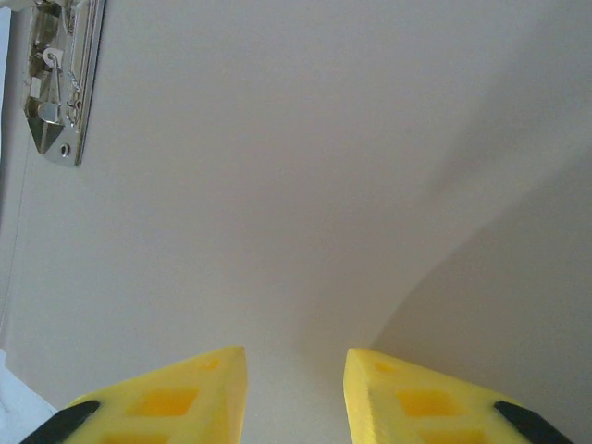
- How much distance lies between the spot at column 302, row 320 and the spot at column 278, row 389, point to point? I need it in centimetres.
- 2.2cm
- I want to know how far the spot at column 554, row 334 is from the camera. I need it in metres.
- 0.073m
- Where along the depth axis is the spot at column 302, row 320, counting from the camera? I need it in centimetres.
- 10.1cm
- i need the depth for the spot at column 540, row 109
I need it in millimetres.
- 74mm
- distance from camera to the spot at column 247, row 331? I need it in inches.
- 4.3in
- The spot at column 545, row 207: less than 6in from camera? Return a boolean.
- true
